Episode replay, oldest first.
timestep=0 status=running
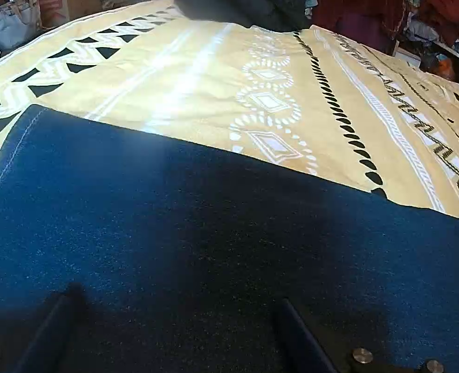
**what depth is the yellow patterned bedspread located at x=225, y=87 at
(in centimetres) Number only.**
29.5

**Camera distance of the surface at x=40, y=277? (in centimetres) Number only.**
9.8

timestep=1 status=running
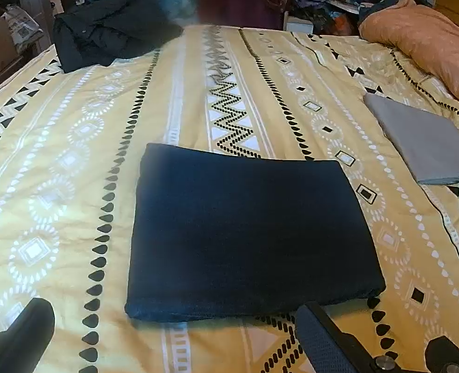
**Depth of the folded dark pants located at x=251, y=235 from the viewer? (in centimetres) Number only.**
32.7

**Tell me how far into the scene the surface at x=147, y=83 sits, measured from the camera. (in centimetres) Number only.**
68.6

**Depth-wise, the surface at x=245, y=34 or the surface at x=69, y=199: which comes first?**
surface at x=69, y=199

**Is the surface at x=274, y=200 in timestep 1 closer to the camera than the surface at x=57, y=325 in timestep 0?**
nope

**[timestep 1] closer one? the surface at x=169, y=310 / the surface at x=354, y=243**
surface at x=169, y=310

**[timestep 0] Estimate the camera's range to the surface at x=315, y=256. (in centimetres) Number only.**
13.4

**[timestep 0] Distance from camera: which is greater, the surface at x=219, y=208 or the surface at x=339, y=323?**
surface at x=219, y=208

